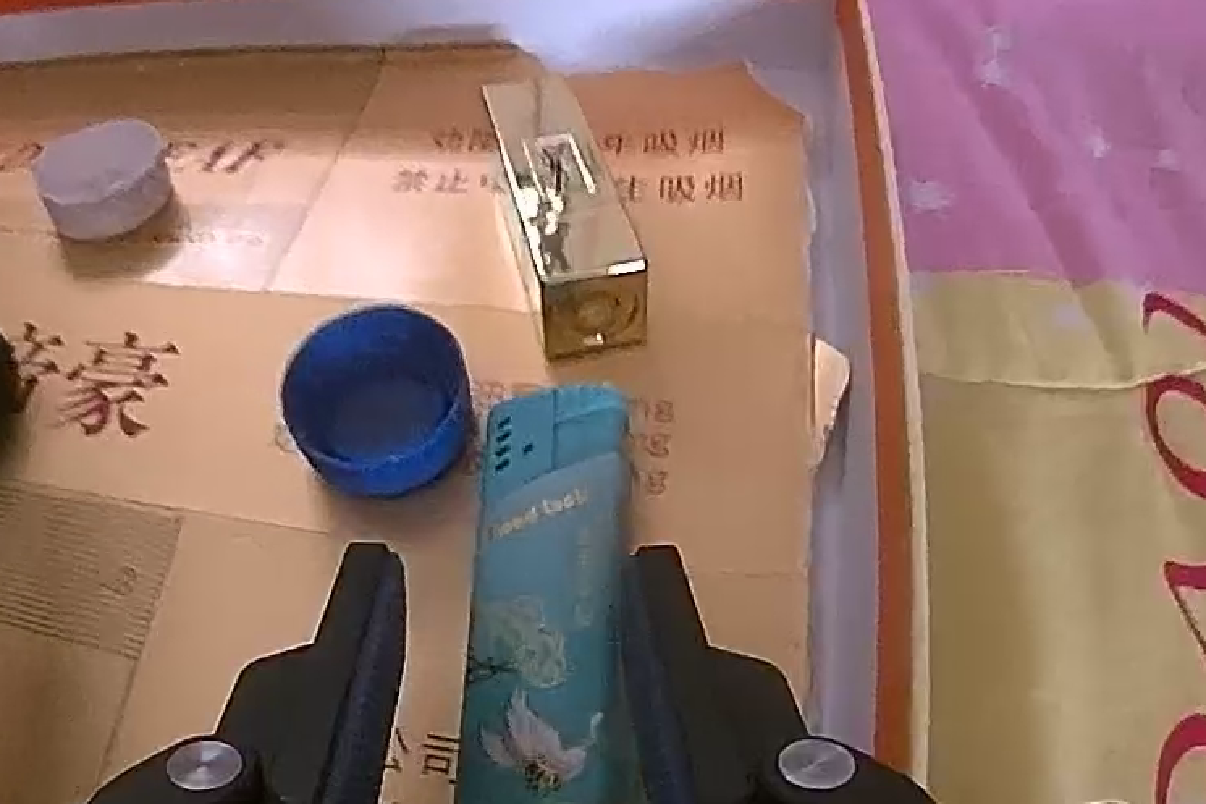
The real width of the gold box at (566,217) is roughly 0.019 metres.
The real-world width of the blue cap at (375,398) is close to 0.030 metres.
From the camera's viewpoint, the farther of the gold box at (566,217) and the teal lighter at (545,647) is the gold box.
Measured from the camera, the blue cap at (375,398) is 0.162 metres away.
